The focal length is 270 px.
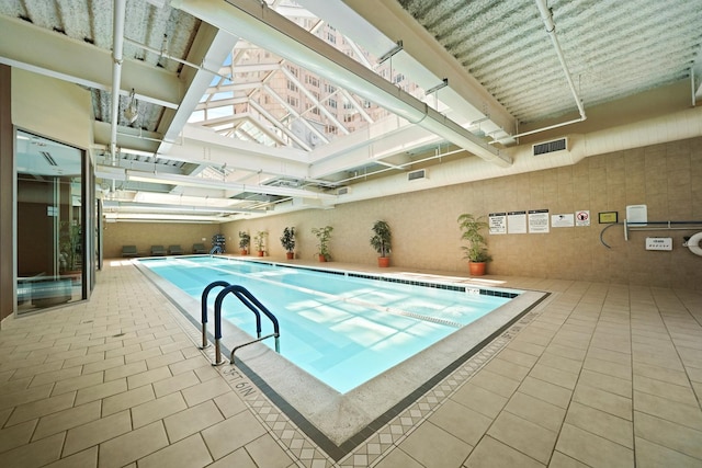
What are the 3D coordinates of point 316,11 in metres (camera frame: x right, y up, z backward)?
(-0.27, 1.77, -2.14)

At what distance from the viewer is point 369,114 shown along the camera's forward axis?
18.9ft

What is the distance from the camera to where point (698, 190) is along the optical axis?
412 centimetres

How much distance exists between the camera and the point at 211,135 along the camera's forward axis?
548 centimetres

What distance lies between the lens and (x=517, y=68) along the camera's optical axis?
3375mm

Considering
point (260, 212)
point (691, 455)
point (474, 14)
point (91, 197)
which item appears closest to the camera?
point (691, 455)

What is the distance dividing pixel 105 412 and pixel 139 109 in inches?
167

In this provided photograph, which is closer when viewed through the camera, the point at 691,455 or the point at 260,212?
the point at 691,455

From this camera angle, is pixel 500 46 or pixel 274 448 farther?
pixel 500 46

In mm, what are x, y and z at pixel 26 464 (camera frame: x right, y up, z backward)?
(-1445, -1027, -1203)

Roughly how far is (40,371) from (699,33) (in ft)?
22.8

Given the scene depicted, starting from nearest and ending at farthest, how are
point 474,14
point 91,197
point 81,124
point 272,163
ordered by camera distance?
point 474,14
point 81,124
point 91,197
point 272,163

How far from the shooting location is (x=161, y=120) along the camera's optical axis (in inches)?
175

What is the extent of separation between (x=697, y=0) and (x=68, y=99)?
714 cm

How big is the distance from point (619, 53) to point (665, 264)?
3.51m

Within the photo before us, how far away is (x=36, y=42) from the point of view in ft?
8.62

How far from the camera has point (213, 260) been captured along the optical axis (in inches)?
582

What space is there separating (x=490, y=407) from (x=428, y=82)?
3061 millimetres

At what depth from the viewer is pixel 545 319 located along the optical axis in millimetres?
3002

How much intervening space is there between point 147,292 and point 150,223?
49.5 ft

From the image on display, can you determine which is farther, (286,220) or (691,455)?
(286,220)

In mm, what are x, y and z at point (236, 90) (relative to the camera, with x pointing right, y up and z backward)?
(-2404, 3014, -5660)

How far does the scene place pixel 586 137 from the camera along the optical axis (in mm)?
4496
